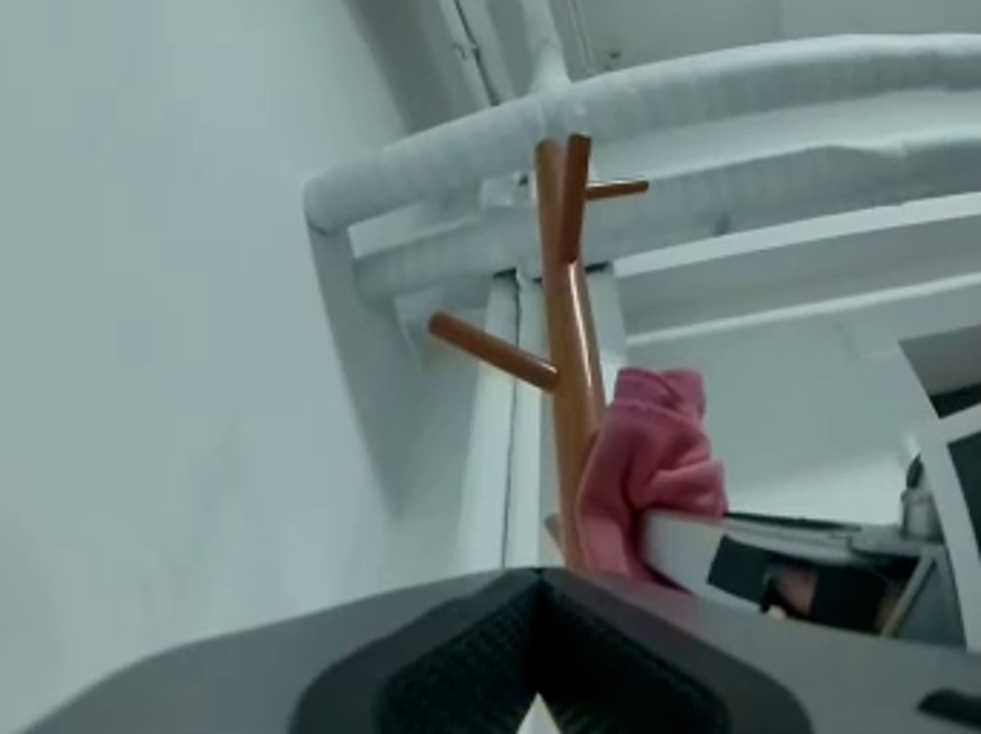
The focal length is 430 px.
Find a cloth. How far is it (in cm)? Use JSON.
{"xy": [646, 463], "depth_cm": 18.2}
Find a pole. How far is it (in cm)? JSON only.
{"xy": [569, 345], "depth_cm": 25.1}
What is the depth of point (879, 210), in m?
0.771
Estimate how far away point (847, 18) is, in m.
1.153
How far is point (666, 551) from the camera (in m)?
0.162
